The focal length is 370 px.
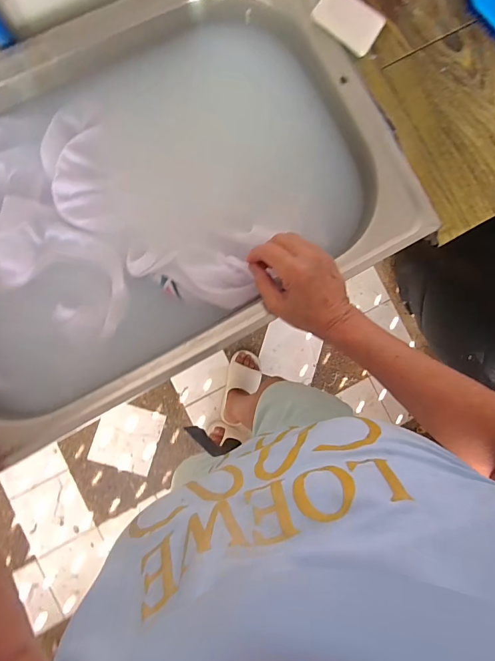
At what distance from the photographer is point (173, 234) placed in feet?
1.530

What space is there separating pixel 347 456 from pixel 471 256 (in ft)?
3.278

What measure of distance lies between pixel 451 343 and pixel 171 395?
0.813m

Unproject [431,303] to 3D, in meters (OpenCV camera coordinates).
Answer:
(0.480, -0.072, 0.985)

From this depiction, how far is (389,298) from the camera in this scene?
128.7 cm

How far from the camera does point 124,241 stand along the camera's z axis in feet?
1.461

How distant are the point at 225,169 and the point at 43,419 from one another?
0.375 meters

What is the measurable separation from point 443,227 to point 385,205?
7.4cm

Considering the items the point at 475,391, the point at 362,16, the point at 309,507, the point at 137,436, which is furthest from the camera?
the point at 137,436

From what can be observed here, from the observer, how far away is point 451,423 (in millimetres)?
356

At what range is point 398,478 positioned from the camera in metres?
0.200

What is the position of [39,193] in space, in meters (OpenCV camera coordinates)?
(-0.247, -0.162, 0.433)

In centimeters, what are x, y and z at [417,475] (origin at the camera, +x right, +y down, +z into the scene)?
(9.0, 7.7, 20.3)

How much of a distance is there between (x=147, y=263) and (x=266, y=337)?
0.830 m

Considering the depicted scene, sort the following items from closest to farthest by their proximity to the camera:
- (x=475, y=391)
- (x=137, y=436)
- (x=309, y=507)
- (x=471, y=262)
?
(x=309, y=507)
(x=475, y=391)
(x=471, y=262)
(x=137, y=436)

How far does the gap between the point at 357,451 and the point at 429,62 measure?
0.472 m

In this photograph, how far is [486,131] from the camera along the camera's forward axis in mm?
451

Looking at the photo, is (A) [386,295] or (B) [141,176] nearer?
(B) [141,176]

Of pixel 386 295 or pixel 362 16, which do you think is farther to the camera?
pixel 386 295

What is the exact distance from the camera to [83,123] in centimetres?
43.7

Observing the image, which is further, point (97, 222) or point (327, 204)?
point (327, 204)

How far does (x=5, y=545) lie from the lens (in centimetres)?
112.0

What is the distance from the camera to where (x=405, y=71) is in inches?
17.32
